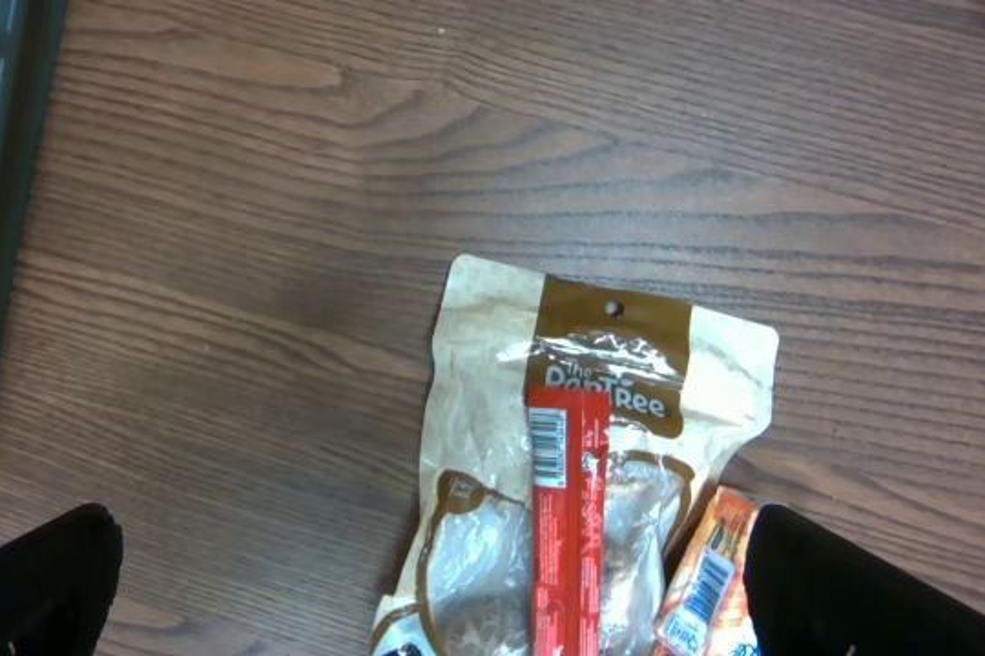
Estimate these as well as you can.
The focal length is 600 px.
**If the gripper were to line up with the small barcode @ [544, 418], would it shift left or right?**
right

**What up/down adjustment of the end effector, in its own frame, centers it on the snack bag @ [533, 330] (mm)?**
down 45

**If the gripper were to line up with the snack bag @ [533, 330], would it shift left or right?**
right

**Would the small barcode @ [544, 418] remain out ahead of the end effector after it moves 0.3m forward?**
no

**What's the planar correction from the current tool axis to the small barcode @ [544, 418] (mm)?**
right 52 and down 71

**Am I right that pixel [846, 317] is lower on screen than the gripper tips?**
no

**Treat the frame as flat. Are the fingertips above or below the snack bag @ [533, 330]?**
below

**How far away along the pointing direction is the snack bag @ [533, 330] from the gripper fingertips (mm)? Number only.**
167

